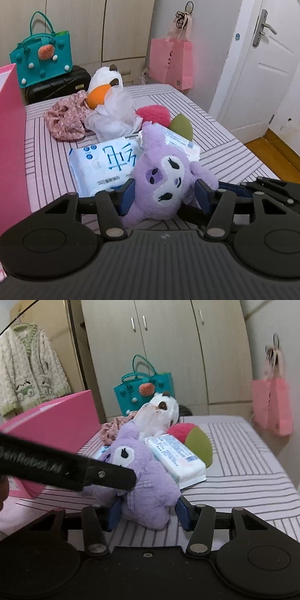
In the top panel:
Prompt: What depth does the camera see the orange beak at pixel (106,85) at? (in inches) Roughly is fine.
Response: around 11 inches

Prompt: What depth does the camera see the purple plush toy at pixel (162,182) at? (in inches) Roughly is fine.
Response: around 6 inches

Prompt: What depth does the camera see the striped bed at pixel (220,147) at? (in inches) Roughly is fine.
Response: around 11 inches

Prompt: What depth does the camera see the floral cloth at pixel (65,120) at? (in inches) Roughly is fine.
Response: around 9 inches

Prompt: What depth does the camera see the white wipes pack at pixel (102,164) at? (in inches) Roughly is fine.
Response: around 8 inches

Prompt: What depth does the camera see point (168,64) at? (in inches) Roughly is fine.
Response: around 34 inches

